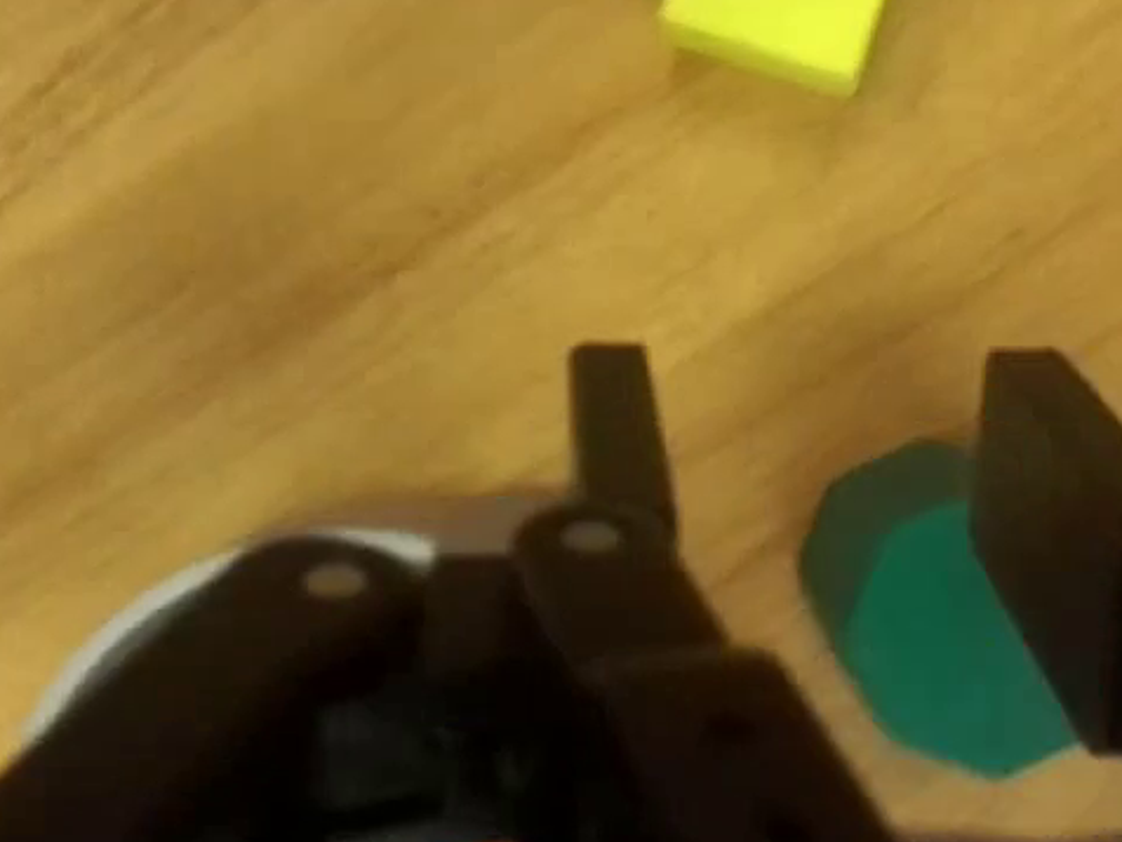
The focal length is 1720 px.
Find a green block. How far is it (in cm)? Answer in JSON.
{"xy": [930, 647], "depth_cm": 22.7}
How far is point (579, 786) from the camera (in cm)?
10.2
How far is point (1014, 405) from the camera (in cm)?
16.1
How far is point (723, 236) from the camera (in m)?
0.264
